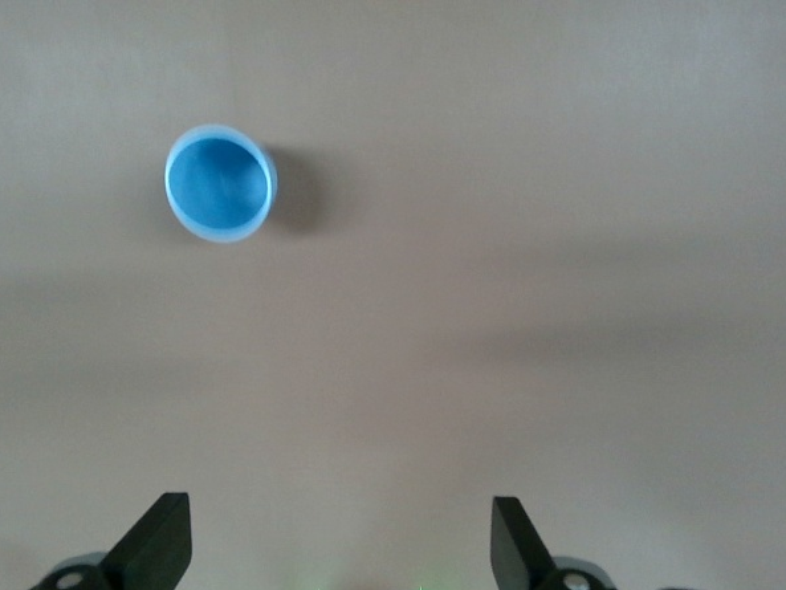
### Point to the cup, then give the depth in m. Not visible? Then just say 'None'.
(219,182), 0.470 meters

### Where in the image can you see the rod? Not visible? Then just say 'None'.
None

